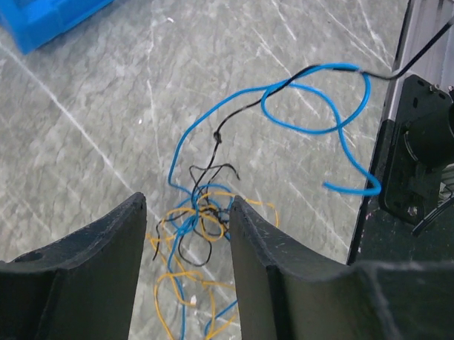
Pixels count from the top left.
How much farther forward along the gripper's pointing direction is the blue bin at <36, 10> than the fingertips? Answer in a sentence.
Along where the gripper points, the separation between its tips and the blue bin at <36, 10> is 17.6 centimetres.

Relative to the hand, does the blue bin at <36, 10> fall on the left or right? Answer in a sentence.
The side of the gripper that the blue bin at <36, 10> is on is the left.

